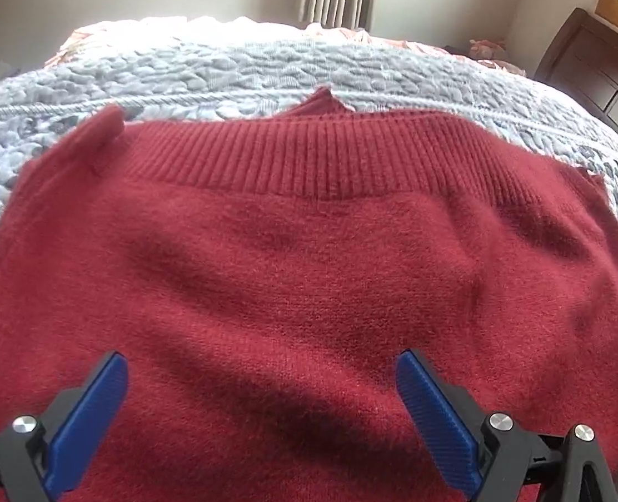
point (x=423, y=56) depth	338 millimeters
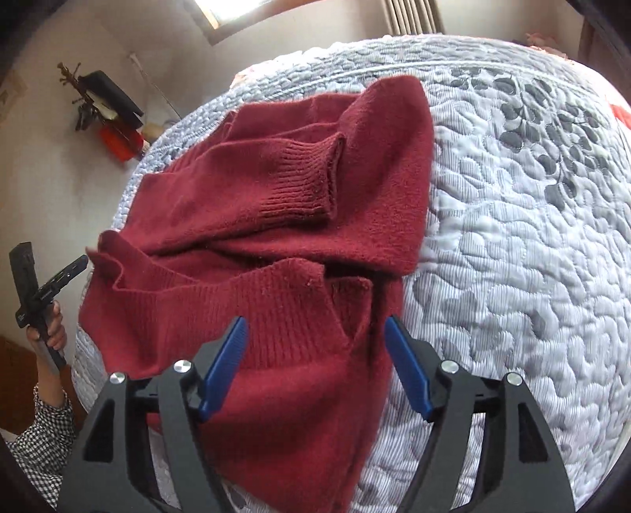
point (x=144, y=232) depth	308 millimeters
